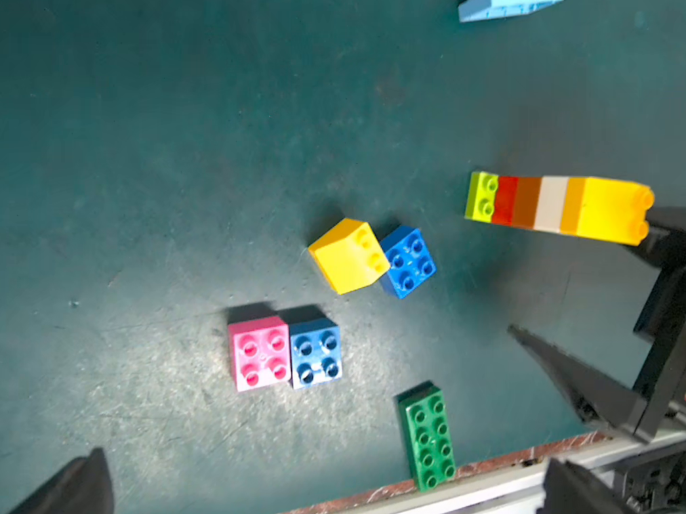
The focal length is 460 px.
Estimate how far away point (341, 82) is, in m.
0.275
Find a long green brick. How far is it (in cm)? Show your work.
Location: (422, 408)
Edge pixels: (418, 389), (437, 485)
Size in pixels = sqrt((437 - 418)**2 + (485 - 389)**2) = 98 px
Real size ~ 6.9 cm
Depth = focal length * real size / size in pixels = 460 * 6.9 / 98 = 32.4 cm
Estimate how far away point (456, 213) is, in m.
0.319
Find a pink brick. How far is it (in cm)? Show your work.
Location: (259, 338)
Edge pixels: (255, 320), (266, 384)
Size in pixels = sqrt((266 - 255)**2 + (384 - 320)**2) = 65 px
Real size ~ 3.5 cm
Depth = focal length * real size / size in pixels = 460 * 3.5 / 65 = 24.8 cm
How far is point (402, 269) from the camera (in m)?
0.287
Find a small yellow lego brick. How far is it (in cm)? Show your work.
Location: (345, 250)
Edge pixels: (333, 228), (367, 285)
Size in pixels = sqrt((367 - 333)**2 + (285 - 228)**2) = 66 px
Real size ~ 3.7 cm
Depth = focal length * real size / size in pixels = 460 * 3.7 / 66 = 25.8 cm
